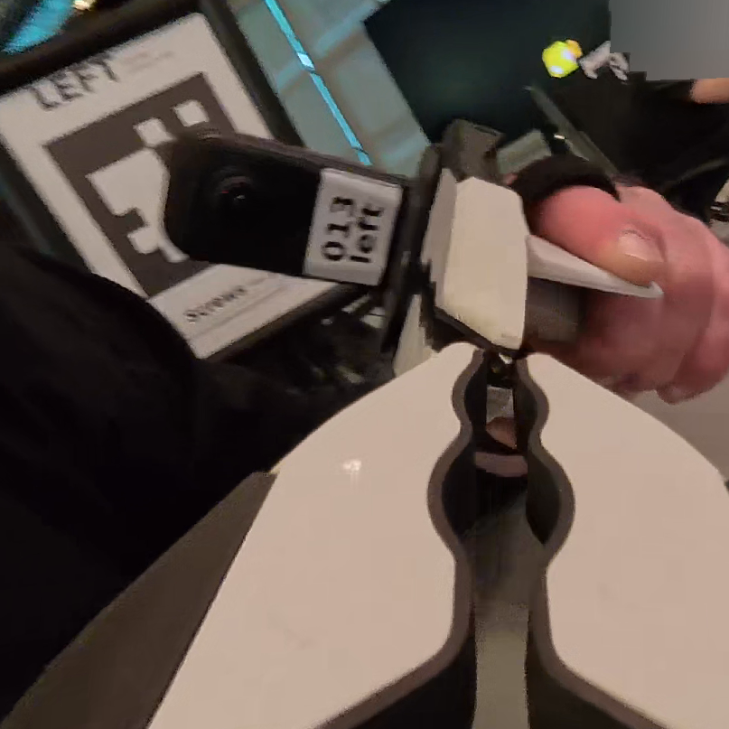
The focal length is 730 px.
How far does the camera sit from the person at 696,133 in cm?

Around 197.5 centimetres

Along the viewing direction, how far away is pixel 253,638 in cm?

Around 7.6 centimetres

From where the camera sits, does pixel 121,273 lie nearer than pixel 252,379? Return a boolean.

False

